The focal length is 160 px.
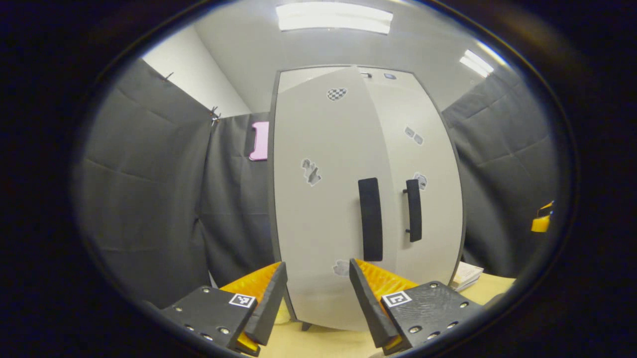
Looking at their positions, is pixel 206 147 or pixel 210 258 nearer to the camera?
pixel 210 258

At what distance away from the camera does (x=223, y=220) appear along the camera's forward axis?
65.6 cm

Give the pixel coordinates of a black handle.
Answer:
[371,219]

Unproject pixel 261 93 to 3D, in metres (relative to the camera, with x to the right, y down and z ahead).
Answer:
(-0.749, -1.318, 1.688)

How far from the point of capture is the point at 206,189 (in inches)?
26.64

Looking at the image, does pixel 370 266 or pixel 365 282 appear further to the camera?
pixel 370 266

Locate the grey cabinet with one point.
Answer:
(318, 209)

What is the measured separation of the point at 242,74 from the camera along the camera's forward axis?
4.077 feet

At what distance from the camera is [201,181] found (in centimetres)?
67.8

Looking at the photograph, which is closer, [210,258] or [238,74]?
[210,258]

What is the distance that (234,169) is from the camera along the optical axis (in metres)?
0.722

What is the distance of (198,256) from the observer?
50.4cm

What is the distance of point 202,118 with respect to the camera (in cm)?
71.8

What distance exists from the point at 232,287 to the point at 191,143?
2.910 feet

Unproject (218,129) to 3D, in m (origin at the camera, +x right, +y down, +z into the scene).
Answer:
(-0.583, -0.346, 0.749)

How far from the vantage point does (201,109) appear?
69.8cm

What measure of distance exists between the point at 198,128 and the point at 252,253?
84.2cm

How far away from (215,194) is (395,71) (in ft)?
3.443

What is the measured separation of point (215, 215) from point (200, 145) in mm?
454
